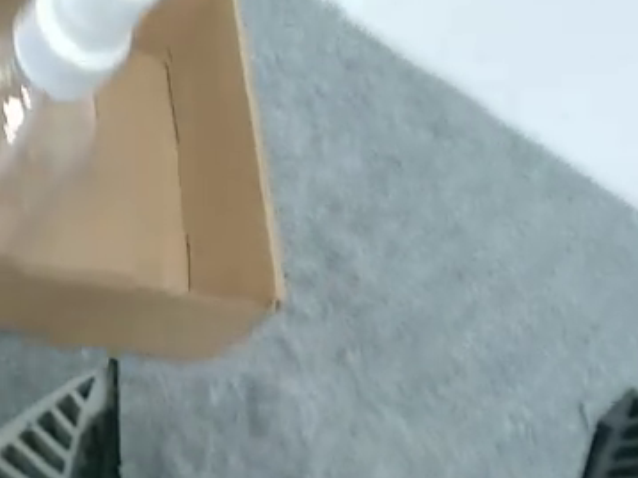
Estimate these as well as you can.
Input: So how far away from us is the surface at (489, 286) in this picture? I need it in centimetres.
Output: Estimated at 39.3 centimetres.
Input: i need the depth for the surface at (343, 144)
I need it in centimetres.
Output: 38.2 centimetres from the camera.
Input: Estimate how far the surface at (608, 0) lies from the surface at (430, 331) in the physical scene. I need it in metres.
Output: It comes to 0.254 metres.
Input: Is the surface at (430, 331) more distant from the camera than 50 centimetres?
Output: No.
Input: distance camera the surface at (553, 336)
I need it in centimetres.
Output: 40.4 centimetres from the camera.
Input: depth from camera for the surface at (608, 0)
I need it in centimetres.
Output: The depth is 49.7 centimetres.
